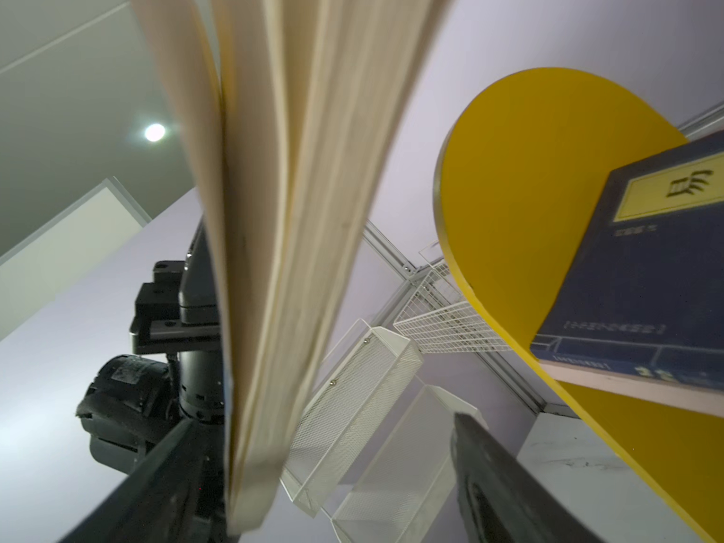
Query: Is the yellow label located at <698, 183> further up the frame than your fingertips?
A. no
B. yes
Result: B.
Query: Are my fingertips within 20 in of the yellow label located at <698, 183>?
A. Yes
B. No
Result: A.
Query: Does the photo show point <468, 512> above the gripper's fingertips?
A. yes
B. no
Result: B.
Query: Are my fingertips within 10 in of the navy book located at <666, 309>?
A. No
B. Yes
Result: B.
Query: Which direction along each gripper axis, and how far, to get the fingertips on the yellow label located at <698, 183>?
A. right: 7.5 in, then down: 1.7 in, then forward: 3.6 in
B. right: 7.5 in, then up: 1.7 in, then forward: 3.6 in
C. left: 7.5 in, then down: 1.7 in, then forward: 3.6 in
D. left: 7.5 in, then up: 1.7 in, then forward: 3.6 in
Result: B.
